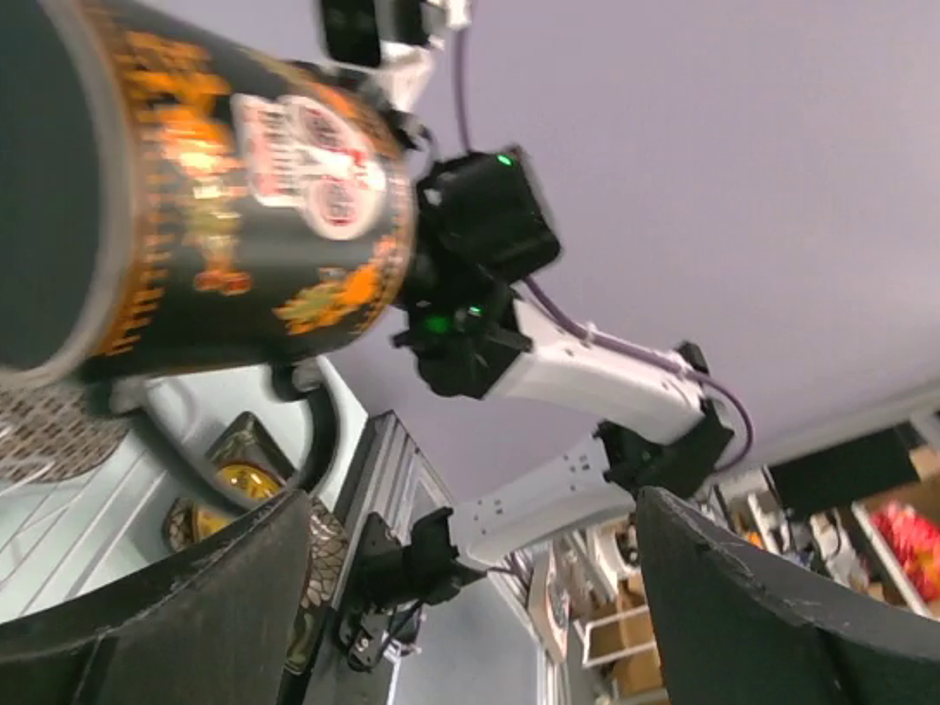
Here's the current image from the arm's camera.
Operator: Is the dish rack @ (12,548) still farther away than 60 millimeters along the line the tool tip is pointing? Reply YES or NO.
Robot: YES
Operator: What's the horizontal offset of the dish rack @ (12,548) from the tool tip in this view? Give it in millimetres.
Robot: left 290 millimeters
